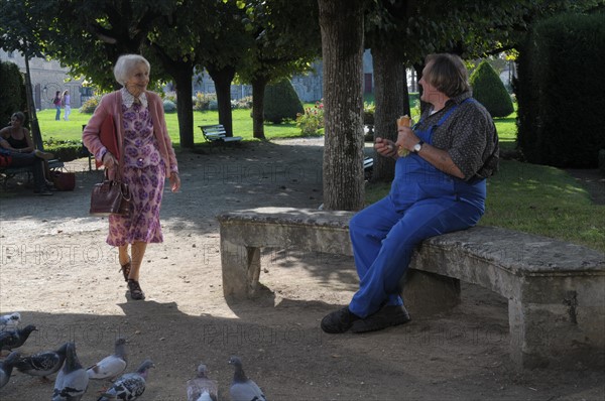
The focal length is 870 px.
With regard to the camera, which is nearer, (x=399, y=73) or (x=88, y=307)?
(x=88, y=307)

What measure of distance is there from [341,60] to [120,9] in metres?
12.2

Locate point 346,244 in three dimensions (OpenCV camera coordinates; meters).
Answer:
(0.32, 0.32, 6.32)

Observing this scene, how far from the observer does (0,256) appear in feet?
30.8

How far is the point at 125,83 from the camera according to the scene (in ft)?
22.8

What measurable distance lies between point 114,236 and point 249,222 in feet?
3.83

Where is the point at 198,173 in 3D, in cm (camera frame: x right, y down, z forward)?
(-219, -56, 1828)

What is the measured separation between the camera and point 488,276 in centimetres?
500

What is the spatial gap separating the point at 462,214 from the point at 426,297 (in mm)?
778

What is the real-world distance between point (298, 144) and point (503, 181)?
13510 millimetres

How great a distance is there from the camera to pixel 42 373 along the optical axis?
4805 millimetres

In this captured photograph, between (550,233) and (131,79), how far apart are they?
4543 mm

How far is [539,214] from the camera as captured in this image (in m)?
10.6

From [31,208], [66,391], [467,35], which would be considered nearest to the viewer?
[66,391]

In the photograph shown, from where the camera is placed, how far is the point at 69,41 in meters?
20.1

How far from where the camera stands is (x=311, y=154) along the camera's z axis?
23266mm

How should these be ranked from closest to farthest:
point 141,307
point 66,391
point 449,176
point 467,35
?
point 66,391 → point 449,176 → point 141,307 → point 467,35

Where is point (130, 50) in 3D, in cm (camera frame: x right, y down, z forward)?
(-386, -336, 1958)

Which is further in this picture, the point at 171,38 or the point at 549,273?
the point at 171,38

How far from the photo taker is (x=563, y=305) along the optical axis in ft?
14.9

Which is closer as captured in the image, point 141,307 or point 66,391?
point 66,391

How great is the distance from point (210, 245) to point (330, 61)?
8.34ft

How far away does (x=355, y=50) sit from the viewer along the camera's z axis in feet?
27.1
